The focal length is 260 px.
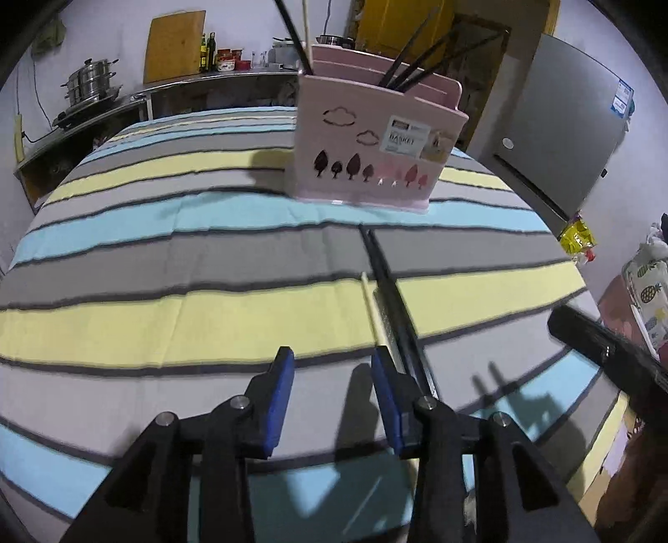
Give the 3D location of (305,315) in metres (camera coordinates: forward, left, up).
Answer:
(0.146, 0.014, -0.016)

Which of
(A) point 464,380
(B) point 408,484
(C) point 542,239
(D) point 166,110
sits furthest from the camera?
(D) point 166,110

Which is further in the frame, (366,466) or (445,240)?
(445,240)

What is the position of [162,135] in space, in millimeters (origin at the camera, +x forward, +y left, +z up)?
(276, 253, 229)

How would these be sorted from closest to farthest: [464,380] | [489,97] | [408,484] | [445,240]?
1. [408,484]
2. [464,380]
3. [445,240]
4. [489,97]

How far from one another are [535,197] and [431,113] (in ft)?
3.58

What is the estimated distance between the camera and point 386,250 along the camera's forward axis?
19.2cm

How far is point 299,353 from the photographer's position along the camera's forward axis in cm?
13.2

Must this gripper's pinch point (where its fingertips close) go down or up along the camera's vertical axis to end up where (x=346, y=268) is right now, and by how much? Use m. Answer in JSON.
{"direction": "up", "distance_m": 0.047}

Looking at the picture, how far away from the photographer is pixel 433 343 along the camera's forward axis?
5.87 inches

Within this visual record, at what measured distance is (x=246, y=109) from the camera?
0.42 metres

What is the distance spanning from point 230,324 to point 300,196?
130mm

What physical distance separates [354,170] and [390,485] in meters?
0.22

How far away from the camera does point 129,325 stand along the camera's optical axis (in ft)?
0.39

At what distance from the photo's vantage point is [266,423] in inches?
2.80

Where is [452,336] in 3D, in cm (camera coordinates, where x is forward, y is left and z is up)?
(15.5, -8.1, -3.3)

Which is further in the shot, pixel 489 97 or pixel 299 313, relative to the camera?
pixel 489 97

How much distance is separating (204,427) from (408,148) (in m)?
0.23

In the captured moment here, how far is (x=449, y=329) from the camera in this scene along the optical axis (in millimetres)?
158

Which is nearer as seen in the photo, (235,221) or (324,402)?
(324,402)

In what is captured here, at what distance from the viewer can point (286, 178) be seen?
22.6 cm

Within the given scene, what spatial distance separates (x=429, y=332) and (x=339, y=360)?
0.06m

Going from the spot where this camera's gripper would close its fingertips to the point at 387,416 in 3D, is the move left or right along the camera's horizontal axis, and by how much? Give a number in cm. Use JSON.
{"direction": "right", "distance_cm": 2.0}

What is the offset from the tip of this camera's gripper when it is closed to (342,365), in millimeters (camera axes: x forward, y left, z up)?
(1, -7, -7)

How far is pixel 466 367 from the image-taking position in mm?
142

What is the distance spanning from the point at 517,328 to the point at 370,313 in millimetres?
130

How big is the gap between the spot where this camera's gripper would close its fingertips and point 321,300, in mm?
36
